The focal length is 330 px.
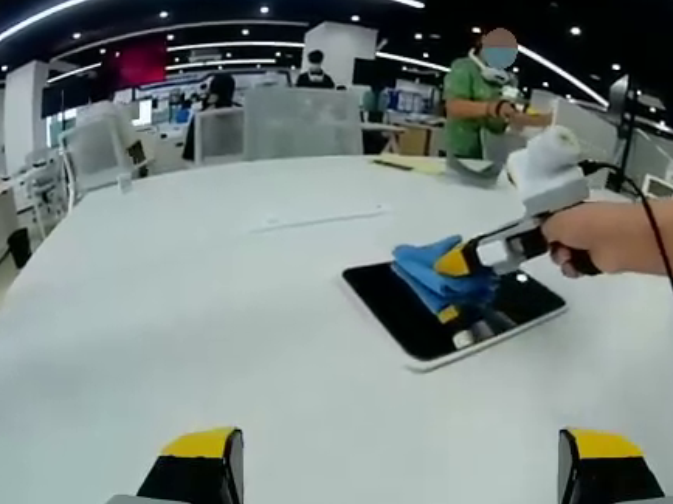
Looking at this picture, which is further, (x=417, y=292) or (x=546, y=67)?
(x=546, y=67)

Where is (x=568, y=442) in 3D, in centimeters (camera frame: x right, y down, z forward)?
(7.3, 6.1, 7.3)

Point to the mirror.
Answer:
[475,323]

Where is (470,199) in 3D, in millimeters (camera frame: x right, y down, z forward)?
(307, -128, 715)

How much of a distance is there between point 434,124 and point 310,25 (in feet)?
11.269

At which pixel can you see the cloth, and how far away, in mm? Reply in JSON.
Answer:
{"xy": [424, 270], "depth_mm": 354}

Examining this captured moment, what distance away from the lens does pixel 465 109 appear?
1.432 metres

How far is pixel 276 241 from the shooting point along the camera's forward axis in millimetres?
457

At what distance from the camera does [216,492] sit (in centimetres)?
6.7

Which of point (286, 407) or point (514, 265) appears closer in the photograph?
point (286, 407)

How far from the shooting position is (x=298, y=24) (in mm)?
5410

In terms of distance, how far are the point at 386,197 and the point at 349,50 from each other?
6009mm

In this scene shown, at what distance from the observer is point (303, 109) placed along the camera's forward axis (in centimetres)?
110.0

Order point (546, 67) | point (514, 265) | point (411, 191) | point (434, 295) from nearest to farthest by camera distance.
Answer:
point (514, 265) → point (434, 295) → point (411, 191) → point (546, 67)

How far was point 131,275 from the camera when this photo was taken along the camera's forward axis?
0.368 metres

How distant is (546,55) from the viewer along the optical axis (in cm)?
417.4

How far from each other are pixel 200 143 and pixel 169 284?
64.78 inches

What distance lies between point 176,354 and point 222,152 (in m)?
1.740

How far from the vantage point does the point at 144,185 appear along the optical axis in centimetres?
80.1
